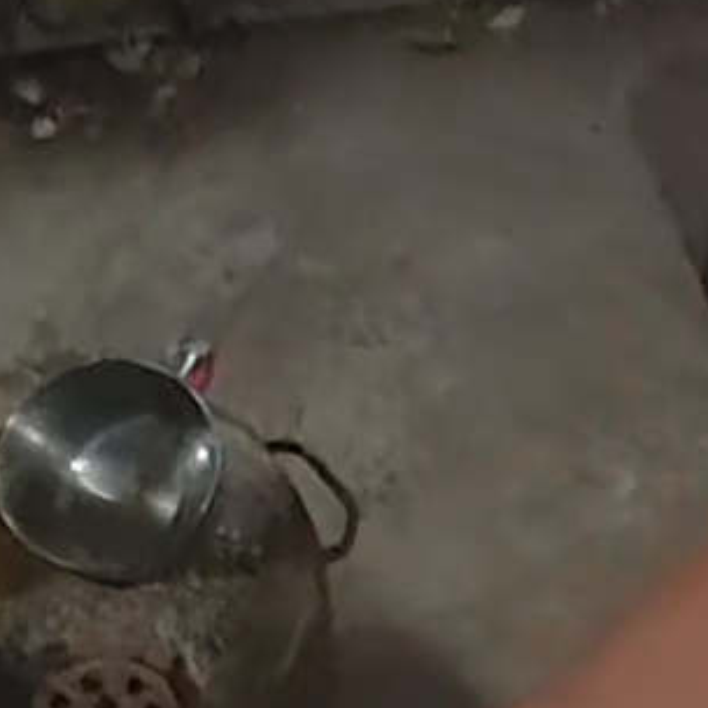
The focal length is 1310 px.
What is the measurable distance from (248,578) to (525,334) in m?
0.994

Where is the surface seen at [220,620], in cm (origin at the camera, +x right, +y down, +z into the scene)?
(-8.6, 17.1, 85.2)

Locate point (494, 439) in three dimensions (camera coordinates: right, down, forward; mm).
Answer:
(181, 109, 1680)

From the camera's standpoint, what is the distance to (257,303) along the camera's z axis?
1.698 m

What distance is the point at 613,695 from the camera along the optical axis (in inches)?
18.80

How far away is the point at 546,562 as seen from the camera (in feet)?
5.266

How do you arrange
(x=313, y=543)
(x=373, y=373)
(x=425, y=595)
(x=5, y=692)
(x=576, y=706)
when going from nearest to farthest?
(x=576, y=706) < (x=5, y=692) < (x=313, y=543) < (x=425, y=595) < (x=373, y=373)

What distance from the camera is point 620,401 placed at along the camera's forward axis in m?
1.692

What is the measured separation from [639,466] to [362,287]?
1.452 ft

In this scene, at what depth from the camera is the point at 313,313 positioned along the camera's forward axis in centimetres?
173.4

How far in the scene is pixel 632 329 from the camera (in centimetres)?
177.5

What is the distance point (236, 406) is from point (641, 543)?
0.535m

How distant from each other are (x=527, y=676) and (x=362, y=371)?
1.438 feet

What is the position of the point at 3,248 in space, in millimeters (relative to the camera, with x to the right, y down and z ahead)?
(-527, -160, 1999)

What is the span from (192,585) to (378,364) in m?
0.895

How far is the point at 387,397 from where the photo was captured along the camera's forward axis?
171.0 centimetres

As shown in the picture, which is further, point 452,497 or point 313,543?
point 452,497

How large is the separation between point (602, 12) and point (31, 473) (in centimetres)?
174.2

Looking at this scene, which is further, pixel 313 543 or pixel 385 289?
pixel 385 289

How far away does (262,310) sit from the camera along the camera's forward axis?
169.6cm

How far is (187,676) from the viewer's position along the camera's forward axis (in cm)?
83.1

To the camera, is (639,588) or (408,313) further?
(408,313)

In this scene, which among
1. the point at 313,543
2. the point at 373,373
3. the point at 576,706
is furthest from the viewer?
the point at 373,373
